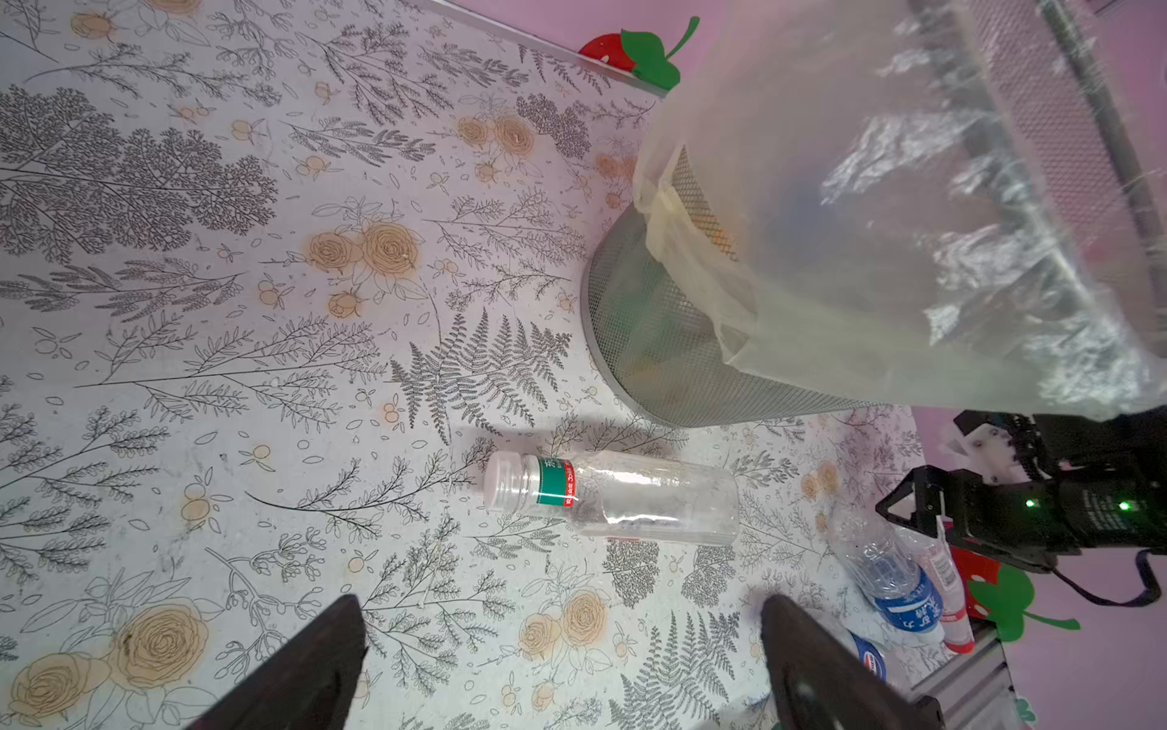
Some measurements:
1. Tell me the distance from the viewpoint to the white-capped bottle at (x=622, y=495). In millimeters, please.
About 289 millimeters
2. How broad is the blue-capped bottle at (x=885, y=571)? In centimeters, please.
About 5.9 centimeters
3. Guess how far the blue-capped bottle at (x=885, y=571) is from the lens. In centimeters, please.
About 41.8 centimeters
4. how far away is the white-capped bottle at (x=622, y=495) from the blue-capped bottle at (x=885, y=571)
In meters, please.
About 0.333 meters
